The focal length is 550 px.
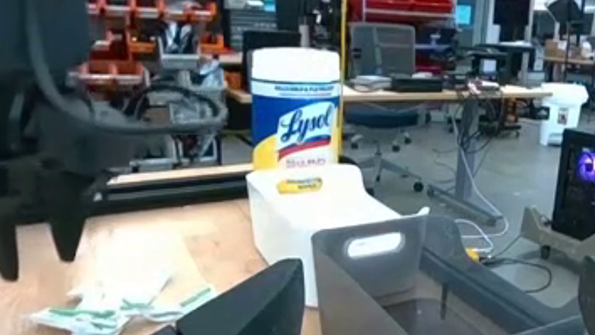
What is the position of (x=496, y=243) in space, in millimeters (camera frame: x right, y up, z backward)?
(1009, -383, -2600)

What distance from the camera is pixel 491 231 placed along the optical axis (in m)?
2.748

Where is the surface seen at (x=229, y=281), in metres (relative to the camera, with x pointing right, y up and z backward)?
(-0.064, -0.112, -0.541)

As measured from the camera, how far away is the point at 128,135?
0.395m

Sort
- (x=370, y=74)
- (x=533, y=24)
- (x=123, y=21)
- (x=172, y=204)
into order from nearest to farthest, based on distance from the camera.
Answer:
(x=172, y=204), (x=123, y=21), (x=370, y=74), (x=533, y=24)

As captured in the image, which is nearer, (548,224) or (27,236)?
(27,236)

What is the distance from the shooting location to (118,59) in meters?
2.312

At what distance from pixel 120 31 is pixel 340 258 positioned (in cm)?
207.9

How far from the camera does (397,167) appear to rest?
3664mm

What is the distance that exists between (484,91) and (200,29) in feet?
4.788

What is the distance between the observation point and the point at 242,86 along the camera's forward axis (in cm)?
255.9

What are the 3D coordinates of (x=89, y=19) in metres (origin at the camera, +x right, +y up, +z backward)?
(-0.122, 0.089, -0.351)

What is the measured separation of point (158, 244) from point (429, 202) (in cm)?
273.8

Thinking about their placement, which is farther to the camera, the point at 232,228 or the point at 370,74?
the point at 370,74

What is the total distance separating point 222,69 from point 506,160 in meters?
2.557

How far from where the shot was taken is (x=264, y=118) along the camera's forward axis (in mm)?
649

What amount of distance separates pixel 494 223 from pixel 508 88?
30.38 inches

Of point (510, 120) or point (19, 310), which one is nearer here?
point (19, 310)

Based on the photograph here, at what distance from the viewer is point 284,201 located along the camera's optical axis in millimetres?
598

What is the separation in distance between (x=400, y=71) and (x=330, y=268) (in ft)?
10.023

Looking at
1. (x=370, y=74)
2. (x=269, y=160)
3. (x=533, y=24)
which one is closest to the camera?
(x=269, y=160)

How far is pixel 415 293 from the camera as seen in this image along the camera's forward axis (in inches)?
19.38

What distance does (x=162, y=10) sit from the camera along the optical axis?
229.8cm
